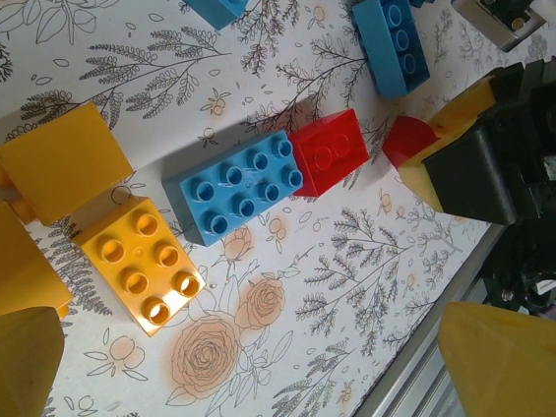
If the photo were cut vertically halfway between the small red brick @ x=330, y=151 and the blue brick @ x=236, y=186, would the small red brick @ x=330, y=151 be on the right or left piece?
right
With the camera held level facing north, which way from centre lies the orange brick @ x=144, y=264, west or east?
west
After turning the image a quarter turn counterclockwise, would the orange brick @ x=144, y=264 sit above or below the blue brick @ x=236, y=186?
below
